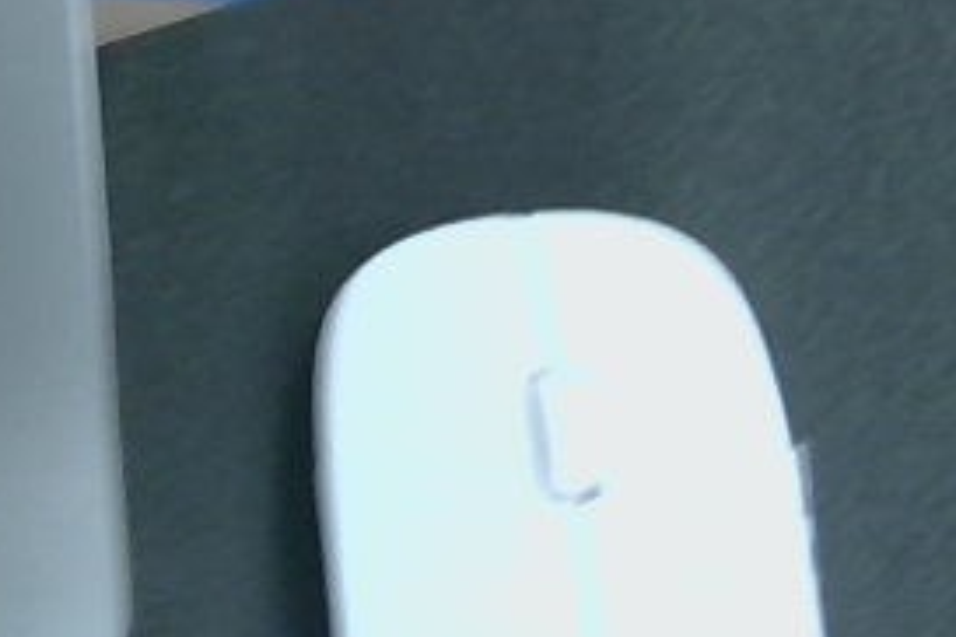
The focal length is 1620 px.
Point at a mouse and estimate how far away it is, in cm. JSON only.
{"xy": [562, 470], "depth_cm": 20.7}
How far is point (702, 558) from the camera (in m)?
0.210
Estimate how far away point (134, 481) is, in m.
0.208
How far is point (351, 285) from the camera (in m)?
0.208
